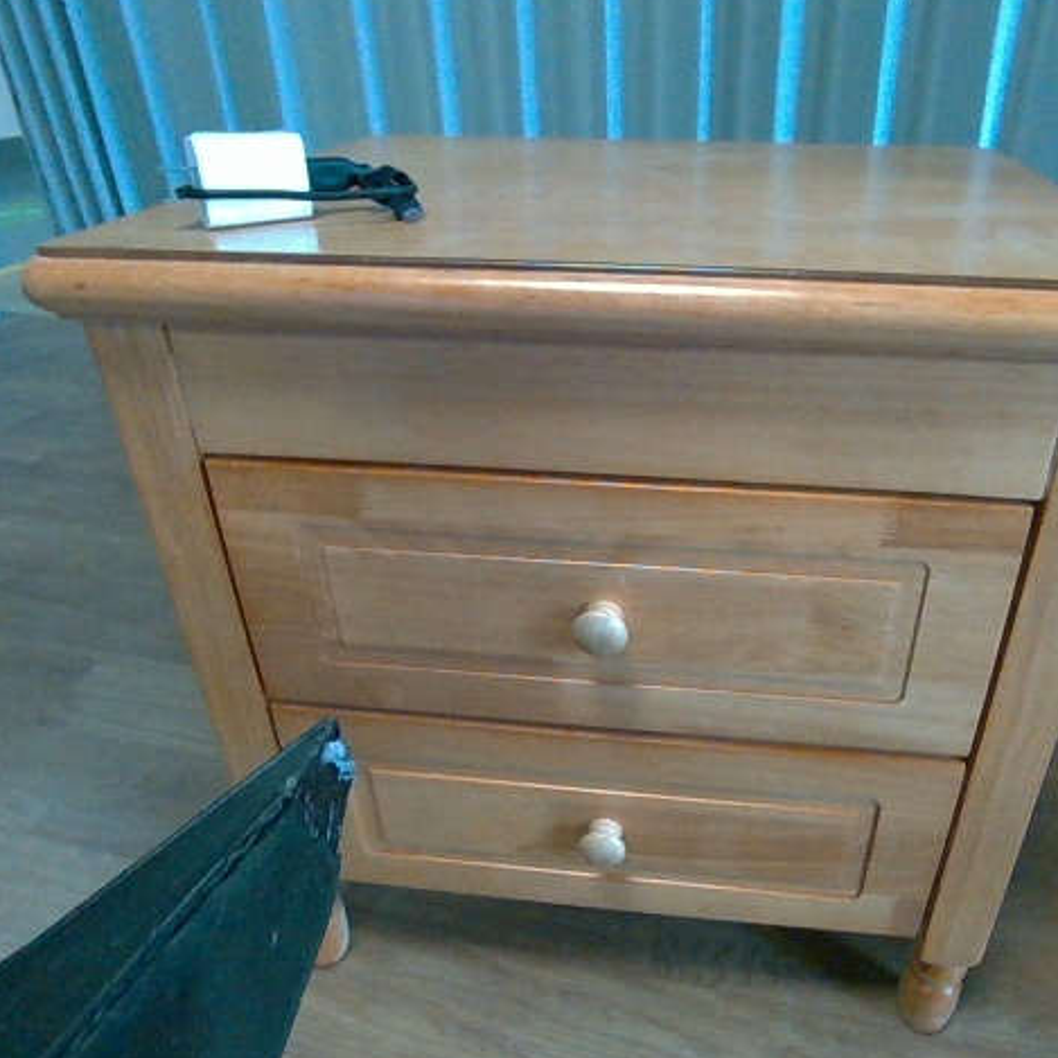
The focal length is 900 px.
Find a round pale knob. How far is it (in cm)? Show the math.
Location: (598, 630)
Opposite edges: (591, 603), (609, 657)
Apparent size = sqrt((609 - 591)^2 + (657 - 603)^2) = 57 px
Physical size ≈ 2.7 cm
Distance = focal length * physical size / apparent size = 900 * 2.7 / 57 = 42.6 cm
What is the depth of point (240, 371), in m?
0.37
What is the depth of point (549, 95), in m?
1.51
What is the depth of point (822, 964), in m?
0.63
